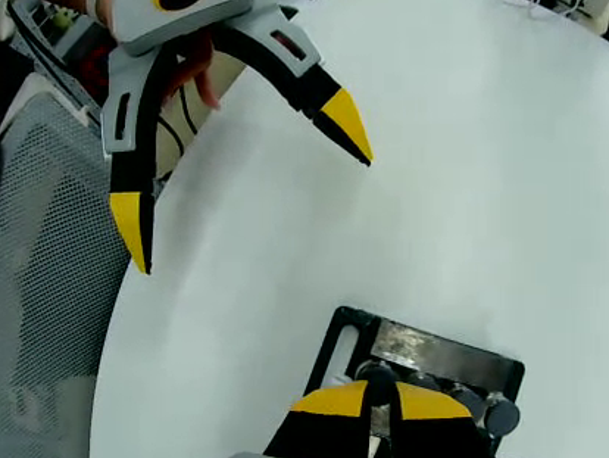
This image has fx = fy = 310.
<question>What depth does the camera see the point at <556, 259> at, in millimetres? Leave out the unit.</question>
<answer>179</answer>
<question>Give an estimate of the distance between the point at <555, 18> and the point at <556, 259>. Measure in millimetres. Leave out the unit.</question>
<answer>405</answer>
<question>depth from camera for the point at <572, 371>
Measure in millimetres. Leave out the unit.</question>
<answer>148</answer>
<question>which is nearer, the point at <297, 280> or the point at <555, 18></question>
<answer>point at <297, 280></answer>
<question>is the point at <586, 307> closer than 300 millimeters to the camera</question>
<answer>Yes.</answer>
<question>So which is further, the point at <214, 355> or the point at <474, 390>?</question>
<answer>point at <214, 355></answer>
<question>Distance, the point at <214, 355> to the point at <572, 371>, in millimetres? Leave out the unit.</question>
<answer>267</answer>
